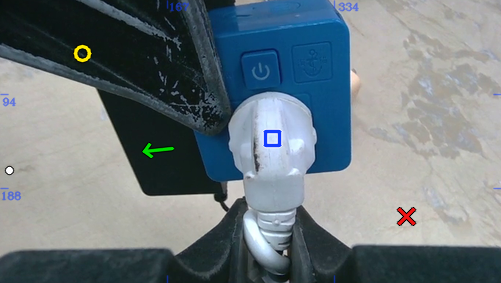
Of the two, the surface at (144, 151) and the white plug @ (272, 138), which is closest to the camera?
Looks like the white plug @ (272, 138).

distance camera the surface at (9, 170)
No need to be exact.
It's 31 cm away.

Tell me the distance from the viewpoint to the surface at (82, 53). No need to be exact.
Roughly 9 cm from the viewpoint.

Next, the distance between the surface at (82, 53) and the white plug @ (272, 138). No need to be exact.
It's about 6 cm.

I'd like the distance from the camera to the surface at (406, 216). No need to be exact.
The camera is 27 cm from the surface at (406, 216).

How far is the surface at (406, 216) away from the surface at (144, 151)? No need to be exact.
They're about 23 cm apart.

